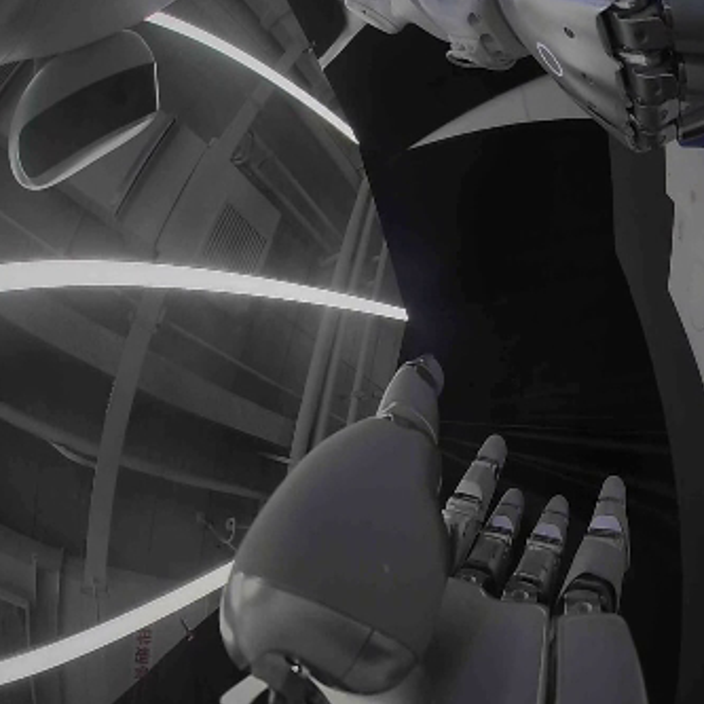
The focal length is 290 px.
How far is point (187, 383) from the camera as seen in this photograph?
75.88 inches

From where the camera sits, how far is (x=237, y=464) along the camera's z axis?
2.326m

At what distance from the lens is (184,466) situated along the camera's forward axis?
206.9 centimetres

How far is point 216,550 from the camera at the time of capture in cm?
224.6

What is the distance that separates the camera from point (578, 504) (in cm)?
65.7

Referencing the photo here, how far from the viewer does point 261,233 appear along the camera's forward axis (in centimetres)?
254.0

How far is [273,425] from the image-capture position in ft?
7.647

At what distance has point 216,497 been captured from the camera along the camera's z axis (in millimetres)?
2294

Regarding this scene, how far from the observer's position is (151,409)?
6.410 ft
